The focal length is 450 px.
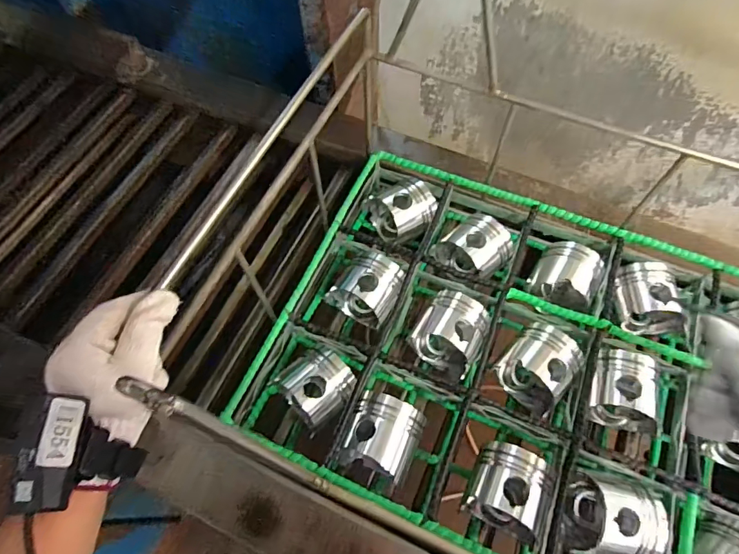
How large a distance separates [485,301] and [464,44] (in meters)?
0.783

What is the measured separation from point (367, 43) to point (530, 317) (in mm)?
427

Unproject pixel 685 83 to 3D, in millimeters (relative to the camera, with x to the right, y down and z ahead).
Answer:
(686, -421, 980)

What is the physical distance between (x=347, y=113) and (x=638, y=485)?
2.653 feet

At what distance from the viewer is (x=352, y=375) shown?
595 millimetres

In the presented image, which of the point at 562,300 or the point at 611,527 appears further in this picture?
the point at 562,300

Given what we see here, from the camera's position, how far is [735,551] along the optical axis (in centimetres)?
49.7

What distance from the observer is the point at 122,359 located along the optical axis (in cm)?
33.8

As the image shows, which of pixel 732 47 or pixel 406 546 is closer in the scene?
pixel 406 546

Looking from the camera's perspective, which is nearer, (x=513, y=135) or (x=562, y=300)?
(x=562, y=300)

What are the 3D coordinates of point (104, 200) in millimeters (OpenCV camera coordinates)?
(-508, -148, 864)

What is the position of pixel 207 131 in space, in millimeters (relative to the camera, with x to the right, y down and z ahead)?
(-342, -307, 950)

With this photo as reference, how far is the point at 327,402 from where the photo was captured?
578mm

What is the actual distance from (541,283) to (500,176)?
0.222m

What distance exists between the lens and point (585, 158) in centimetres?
125.4

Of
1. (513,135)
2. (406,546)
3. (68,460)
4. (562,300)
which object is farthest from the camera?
(513,135)

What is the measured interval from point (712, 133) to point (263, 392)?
3.760 feet

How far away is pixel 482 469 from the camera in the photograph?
1.798 feet

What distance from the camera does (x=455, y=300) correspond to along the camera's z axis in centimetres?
63.8

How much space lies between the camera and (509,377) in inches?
24.43

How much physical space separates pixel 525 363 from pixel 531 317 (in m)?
0.077

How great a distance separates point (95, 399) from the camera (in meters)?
0.320

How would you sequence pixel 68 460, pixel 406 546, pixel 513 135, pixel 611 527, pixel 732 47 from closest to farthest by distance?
pixel 68 460
pixel 611 527
pixel 406 546
pixel 732 47
pixel 513 135
